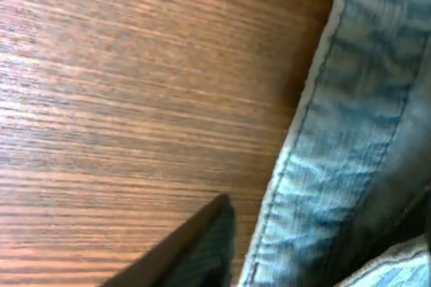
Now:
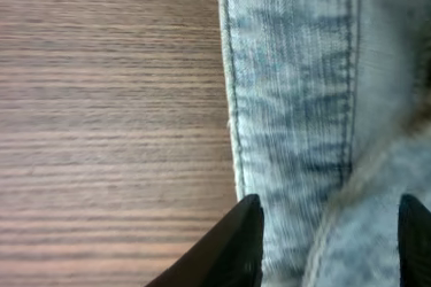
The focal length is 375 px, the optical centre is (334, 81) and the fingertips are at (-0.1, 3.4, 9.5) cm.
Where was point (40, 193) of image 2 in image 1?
[46, 233]
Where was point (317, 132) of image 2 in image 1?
[340, 198]
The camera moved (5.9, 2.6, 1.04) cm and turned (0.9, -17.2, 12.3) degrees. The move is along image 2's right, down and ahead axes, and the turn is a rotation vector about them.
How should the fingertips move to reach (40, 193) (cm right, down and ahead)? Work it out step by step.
Same point in image 1: (46, 233)
Lens distortion: small
With the camera's turn undone = (46, 233) rotated by (-0.9, 17.2, -12.3) degrees = (225, 256)
Parallax in x = 225 - 40 = 185 px
Pixels from centre = 225 - 334 = -109 px
Depth = (focal length × move right - pixels from centre × move ahead) / parallax = (375 × 5.9 - (-109) × 1.04) / 185 = (2212.5 - (-113.36)) / 185 = 2325.86 / 185 = 12.6 cm
Right of the camera ≈ -10.1 cm
Down from the camera ≈ 3.8 cm
Offset = (right, down, depth) - fingertips = (-10.1, 3.8, 12.6) - (-0.1, 3.4, 9.5) = (-10.0, 0.4, 3.1) cm
Between the fingers? no
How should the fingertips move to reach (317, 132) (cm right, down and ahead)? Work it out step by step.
Same point in image 1: (340, 198)
Lens distortion: small
With the camera's turn undone = (340, 198) rotated by (-0.9, 17.2, -12.3) degrees = (484, 195)
Parallax in x = 484 - 317 = 167 px
Pixels from centre = 484 - 334 = 150 px
Depth = (focal length × move right - pixels from centre × move ahead) / parallax = (375 × 5.9 - 150 × 1.04) / 167 = (2212.5 - 156) / 167 = 2056.5 / 167 = 12.3 cm
Right of the camera = (x - centre x) × depth / focal length = (317 - 334) × 12.3 / 375 = -0.6 cm
Down from the camera = (y - centre y) × depth / focal length = (132 - 81) × 12.3 / 375 = 1.7 cm
Offset = (right, down, depth) - fingertips = (-0.6, 1.7, 12.3) - (-0.1, 3.4, 9.5) = (-0.5, -1.7, 2.8) cm
Between the fingers? no
